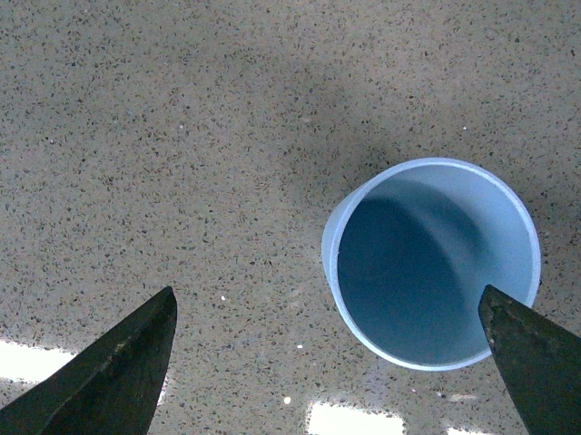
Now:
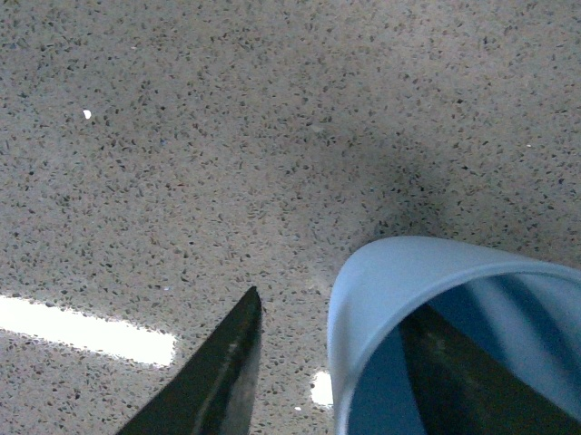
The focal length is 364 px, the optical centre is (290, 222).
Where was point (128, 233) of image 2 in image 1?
[162, 203]
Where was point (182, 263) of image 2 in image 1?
[205, 226]
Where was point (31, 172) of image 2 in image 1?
[86, 158]
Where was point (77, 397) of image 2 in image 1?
hidden
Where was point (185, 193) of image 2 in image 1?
[206, 171]
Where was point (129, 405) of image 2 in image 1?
hidden
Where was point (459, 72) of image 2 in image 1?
[408, 77]
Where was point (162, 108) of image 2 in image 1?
[188, 108]
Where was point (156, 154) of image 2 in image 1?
[184, 142]
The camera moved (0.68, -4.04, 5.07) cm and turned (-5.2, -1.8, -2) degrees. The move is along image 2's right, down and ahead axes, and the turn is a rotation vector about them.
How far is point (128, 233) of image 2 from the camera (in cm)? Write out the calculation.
Same point in image 1: (162, 203)
Lens distortion: small
Corrected for the turn = (162, 203) rotated by (5.2, 1.8, 2) degrees = (175, 166)
Parallax in y = 166 - 233 = -67 px
Pixels from centre = 166 - 222 = -56 px
Depth = (focal length * move down - pixels from centre * move ahead) / parallax = (364 * (-4.04) - (-56) * 5.07) / (-67) = (-1470.56 - (-283.92)) / (-67) = -1186.64 / (-67) = 17.7 cm
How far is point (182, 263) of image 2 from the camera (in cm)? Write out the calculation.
Same point in image 1: (205, 226)
Lens distortion: small
Corrected for the turn = (205, 226) rotated by (5.2, 1.8, 2) degrees = (217, 190)
Parallax in y = 190 - 263 = -73 px
Pixels from centre = 190 - 222 = -32 px
Depth = (focal length * move down - pixels from centre * move ahead) / parallax = (364 * (-4.04) - (-32) * 5.07) / (-73) = (-1470.56 - (-162.24)) / (-73) = -1308.32 / (-73) = 17.9 cm
